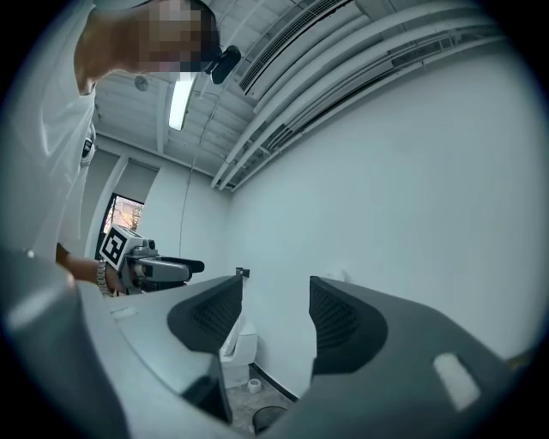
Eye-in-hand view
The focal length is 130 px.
> How far is the spot at x=305, y=276 from where the picture was taken?
(A) 2.3 meters
(B) 0.9 meters
(C) 0.5 meters
(D) 1.4 meters
(B)
> Could you estimate how much farther the spot at x=279, y=173 is from the camera than the spot at x=178, y=278?
(A) 1.4 meters
(B) 2.7 meters
(A)
> Can you tell how far the spot at x=340, y=148 is from the camera?
(A) 0.9 meters
(B) 0.2 meters
(C) 0.5 meters
(A)
